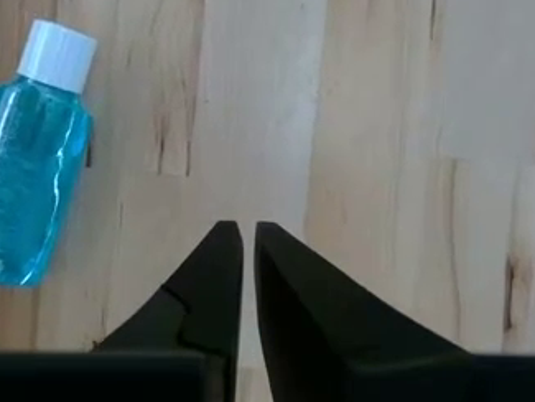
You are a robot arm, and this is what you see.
Using the camera on the wrist, should the hand be nudged up or down to point right at the white cap at (58, 50)?
Answer:
In the picture, up.
lateral offset of the white cap at (58, 50) from the gripper fingers?
Answer:
It comes to 5.6 centimeters left.
How far must the arm move sideways so the gripper is aligned with the small blue bottle?
Answer:
6.7 centimeters left, roughly.
what's the forward distance to the small blue bottle from the fingertips along the gripper's pointing direction
Answer:
7.2 centimeters in the pointing direction.
Please report the distance between the lens and the white cap at (58, 50).
Answer:
17.5 centimeters from the camera.
